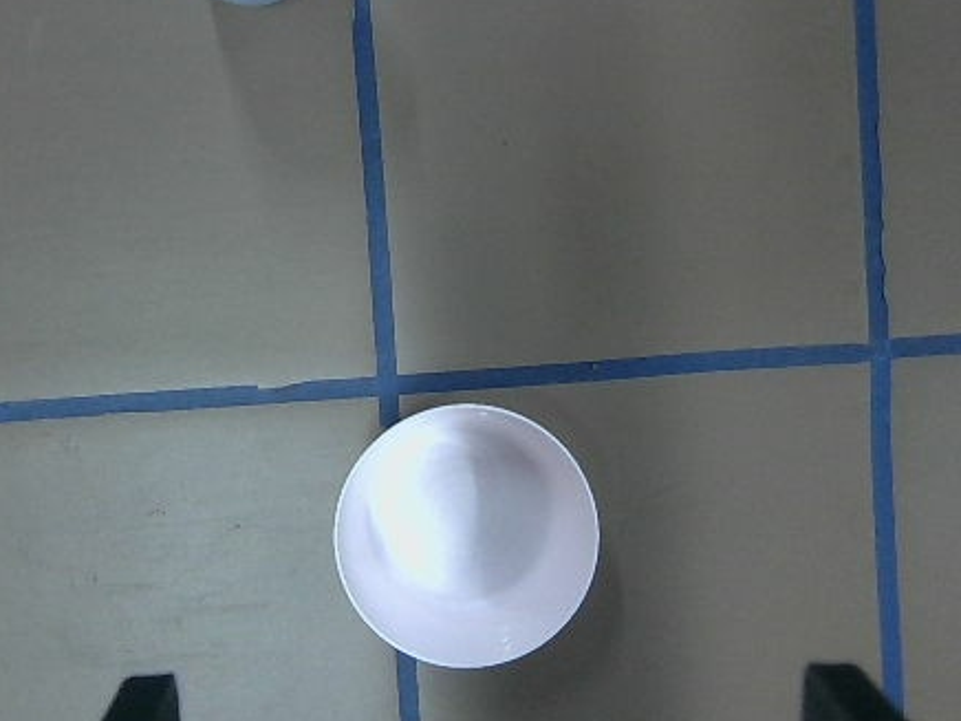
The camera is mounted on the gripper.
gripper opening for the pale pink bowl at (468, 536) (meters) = 0.120
